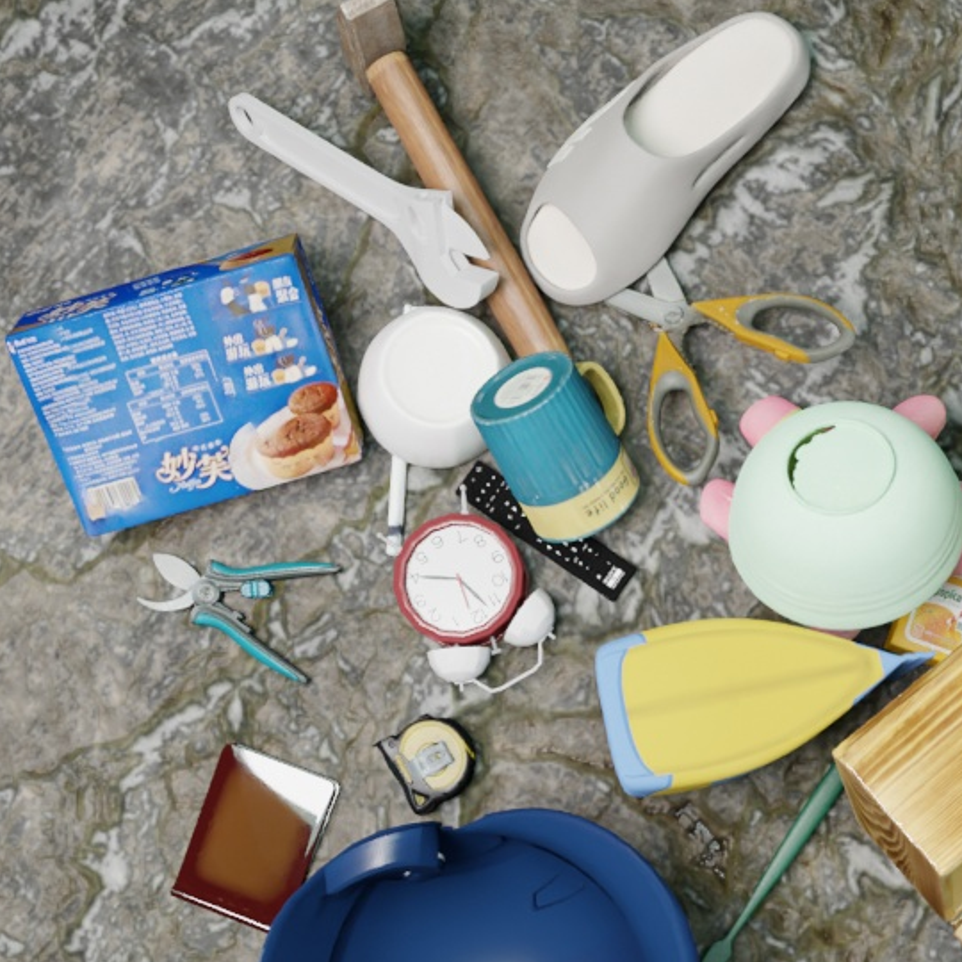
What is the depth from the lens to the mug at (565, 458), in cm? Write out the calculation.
Edge pixels: (515, 359), (604, 529)
Actual size across the view ≈ 13.2 cm
Size in the image = √((604 - 515)² + (529 - 359)²) = 192 px
Focal length ≈ 1630 px
Depth = focal length × actual size / size in the image = 1630 × 13.2 / 192 = 112.1 cm
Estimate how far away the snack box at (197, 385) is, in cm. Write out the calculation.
Edge pixels: (41, 430), (335, 342)
Actual size across the view ≈ 21.5 cm
Size in the image = √((335 - 41)² + (430 - 342)²) = 307 px
Depth = focal length × actual size / size in the image = 1630 × 21.5 / 307 = 114.2 cm
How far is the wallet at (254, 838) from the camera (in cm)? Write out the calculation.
Edge pixels: (287, 762), (228, 918)
Actual size across the view ≈ 11.8 cm
Size in the image = √((287 - 228)² + (918 - 762)²) = 167 px
Depth = focal length × actual size / size in the image = 1630 × 11.8 / 167 = 115.2 cm
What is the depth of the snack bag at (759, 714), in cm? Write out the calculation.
Edge pixels: (605, 723), (928, 656)
Actual size across the view ≈ 21.5 cm
Size in the image = √((928 - 605)² + (723 - 656)²) = 330 px
Depth = focal length × actual size / size in the image = 1630 × 21.5 / 330 = 106.2 cm
